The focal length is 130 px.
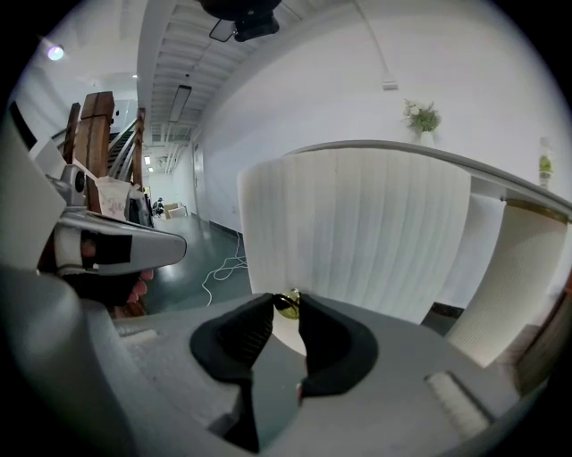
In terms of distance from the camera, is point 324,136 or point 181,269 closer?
point 324,136

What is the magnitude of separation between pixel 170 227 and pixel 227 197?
7.011 feet

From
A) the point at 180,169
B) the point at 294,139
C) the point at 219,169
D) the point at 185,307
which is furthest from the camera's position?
the point at 180,169

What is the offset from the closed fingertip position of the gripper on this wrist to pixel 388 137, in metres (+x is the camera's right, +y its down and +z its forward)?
(0.551, -0.546, 0.433)

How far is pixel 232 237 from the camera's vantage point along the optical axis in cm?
184.8

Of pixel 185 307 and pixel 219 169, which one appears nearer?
pixel 185 307

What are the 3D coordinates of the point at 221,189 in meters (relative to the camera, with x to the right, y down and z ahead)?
(-1.008, -0.595, 1.900)

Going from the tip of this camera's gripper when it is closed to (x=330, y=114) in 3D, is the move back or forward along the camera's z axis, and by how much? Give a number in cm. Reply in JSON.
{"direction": "forward", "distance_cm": 59.6}

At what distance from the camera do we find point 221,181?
72.75 inches

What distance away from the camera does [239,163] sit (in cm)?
144.0

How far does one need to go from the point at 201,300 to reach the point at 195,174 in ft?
10.315

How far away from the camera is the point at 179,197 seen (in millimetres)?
4658

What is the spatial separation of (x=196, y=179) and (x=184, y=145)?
61.25 inches

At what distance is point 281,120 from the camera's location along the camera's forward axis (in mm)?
951

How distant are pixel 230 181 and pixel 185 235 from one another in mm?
1332

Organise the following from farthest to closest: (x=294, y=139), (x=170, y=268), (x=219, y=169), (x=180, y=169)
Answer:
1. (x=180, y=169)
2. (x=219, y=169)
3. (x=170, y=268)
4. (x=294, y=139)

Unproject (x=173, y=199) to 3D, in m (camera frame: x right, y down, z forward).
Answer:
(-4.986, -1.279, 4.843)

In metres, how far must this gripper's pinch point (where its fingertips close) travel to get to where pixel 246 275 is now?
1.043

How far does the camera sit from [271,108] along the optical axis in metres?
0.976

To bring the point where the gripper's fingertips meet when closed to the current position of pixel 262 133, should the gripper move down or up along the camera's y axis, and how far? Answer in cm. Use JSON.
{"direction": "up", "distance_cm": 95.8}

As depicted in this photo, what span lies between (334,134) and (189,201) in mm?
4349

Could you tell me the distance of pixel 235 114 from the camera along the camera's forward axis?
131.9 centimetres

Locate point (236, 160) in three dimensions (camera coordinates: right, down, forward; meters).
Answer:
(-0.613, -0.828, 1.473)

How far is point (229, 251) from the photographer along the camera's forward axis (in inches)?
57.31

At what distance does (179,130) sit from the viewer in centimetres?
246.9

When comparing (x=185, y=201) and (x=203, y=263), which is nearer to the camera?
(x=203, y=263)

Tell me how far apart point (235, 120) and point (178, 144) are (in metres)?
3.110
